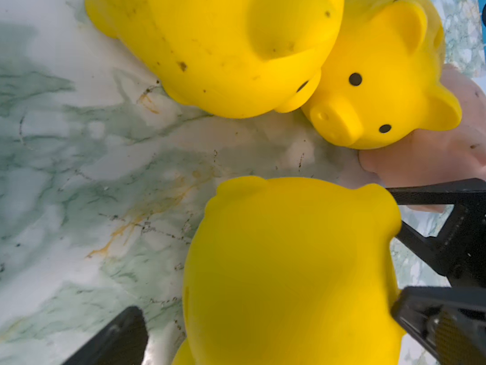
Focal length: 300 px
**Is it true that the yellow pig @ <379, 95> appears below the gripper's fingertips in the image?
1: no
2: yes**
1

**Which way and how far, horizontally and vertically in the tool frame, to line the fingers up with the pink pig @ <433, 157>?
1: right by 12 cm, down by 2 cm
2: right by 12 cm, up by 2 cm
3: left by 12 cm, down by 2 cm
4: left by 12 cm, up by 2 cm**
1

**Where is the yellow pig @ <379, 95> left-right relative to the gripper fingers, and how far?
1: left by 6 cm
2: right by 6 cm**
2

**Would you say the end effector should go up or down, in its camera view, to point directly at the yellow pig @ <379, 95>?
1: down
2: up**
2

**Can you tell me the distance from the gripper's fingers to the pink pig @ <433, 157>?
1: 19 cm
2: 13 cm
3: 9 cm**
1

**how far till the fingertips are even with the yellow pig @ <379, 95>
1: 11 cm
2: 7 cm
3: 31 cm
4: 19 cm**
1

